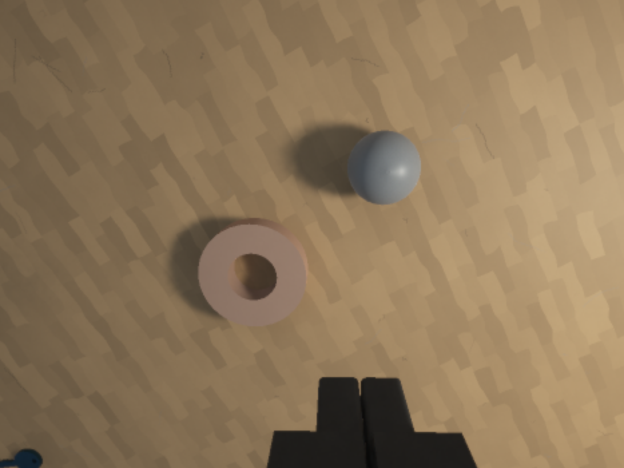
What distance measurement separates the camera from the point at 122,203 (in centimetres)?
28.8

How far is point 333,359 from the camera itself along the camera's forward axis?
30.8 cm

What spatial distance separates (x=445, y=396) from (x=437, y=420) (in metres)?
0.022

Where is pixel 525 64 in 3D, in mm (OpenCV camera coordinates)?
(127, -99, 255)

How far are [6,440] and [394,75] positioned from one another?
401 mm

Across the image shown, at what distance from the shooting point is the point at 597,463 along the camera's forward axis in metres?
0.320

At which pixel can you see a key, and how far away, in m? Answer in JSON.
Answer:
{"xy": [23, 460], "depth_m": 0.340}

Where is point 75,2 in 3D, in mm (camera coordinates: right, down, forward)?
(-136, -133, 260)

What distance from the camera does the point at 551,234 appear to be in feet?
0.912

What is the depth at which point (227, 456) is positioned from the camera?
334mm

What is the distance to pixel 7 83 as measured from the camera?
0.895 feet

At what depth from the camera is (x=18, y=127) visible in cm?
27.9

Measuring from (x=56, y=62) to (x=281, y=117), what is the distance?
138 mm

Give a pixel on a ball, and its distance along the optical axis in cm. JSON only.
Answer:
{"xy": [384, 167], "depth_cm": 23.1}

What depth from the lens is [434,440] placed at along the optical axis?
106 mm
